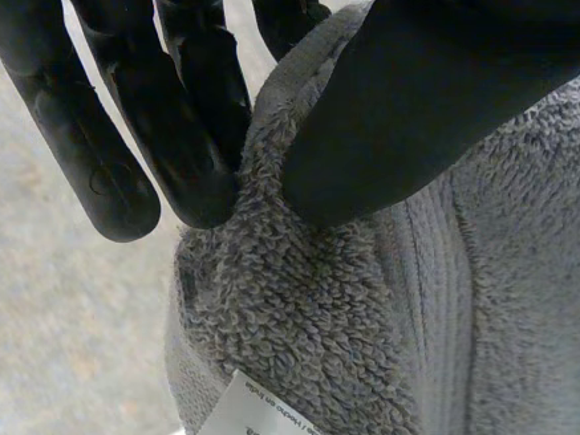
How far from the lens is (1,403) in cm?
65.3

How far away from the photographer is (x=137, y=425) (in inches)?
27.90

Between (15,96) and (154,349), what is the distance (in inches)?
15.24

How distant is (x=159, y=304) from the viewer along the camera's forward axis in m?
0.722

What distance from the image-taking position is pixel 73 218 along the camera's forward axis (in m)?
0.687

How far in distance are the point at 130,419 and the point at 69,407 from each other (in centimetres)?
8.4

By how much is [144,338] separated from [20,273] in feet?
0.606

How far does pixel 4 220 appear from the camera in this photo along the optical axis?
25.94 inches

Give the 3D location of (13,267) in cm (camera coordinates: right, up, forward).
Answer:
(-36.2, -6.5, 66.2)

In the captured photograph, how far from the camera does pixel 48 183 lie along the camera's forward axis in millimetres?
677

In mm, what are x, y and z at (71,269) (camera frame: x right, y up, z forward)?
(-295, -71, 685)

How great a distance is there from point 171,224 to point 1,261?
0.226 metres

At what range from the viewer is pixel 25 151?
0.669 metres

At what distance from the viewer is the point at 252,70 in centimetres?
77.5

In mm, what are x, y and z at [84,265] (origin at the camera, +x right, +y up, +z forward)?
(-278, -66, 690)

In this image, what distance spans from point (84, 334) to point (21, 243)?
0.483 feet

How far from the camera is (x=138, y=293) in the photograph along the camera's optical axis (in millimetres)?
713

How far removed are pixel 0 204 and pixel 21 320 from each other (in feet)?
0.505
